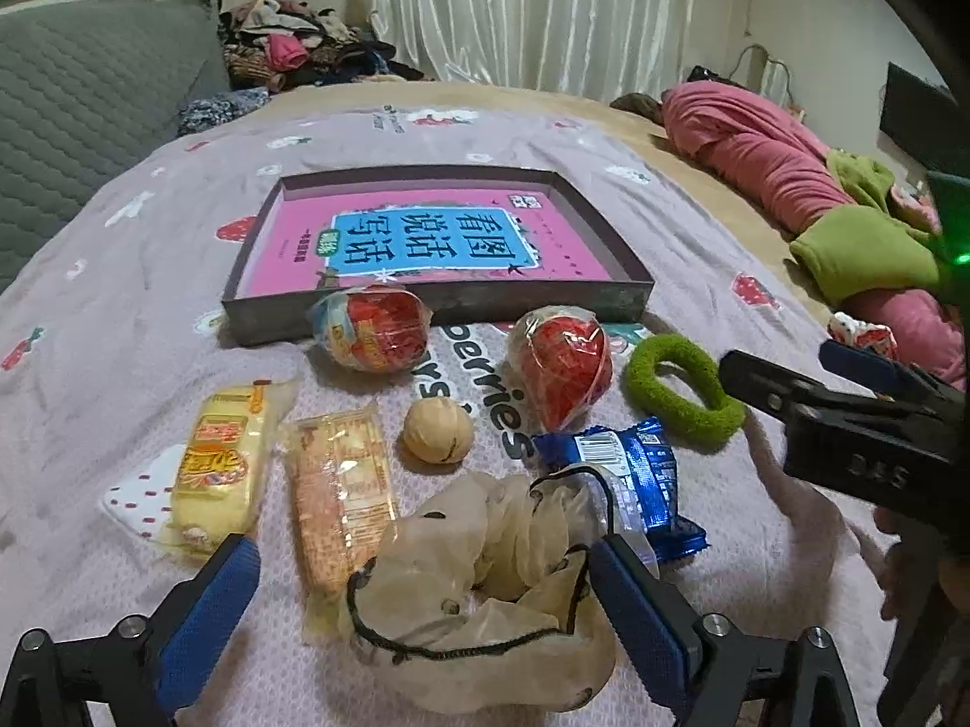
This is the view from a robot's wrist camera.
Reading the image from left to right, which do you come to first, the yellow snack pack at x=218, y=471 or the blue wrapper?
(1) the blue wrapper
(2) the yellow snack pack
(2) the yellow snack pack
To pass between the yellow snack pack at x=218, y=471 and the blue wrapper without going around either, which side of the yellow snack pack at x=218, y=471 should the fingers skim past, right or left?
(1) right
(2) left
(1) right
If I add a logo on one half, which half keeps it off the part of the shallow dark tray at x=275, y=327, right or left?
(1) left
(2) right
(2) right
